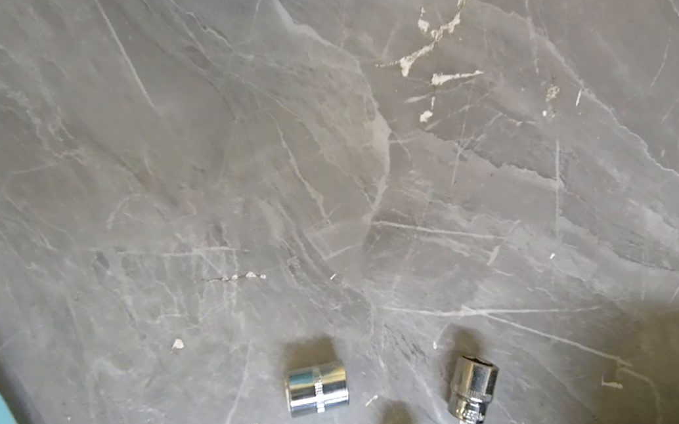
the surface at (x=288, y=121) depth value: 217 mm
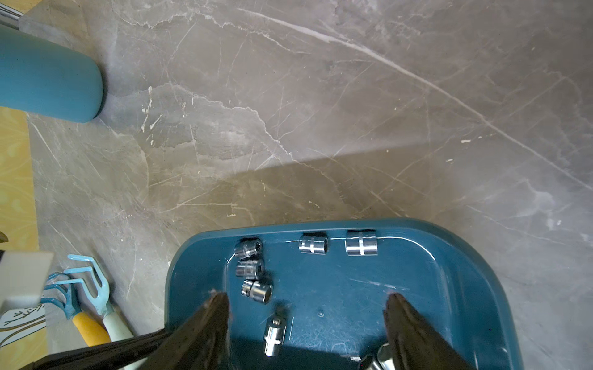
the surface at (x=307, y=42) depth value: 212 mm
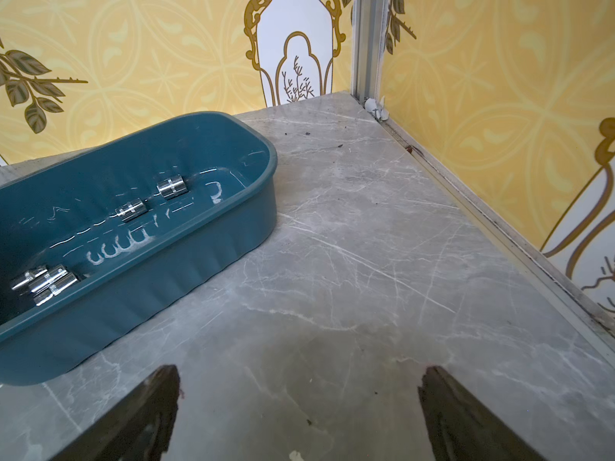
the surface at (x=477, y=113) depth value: 299 mm
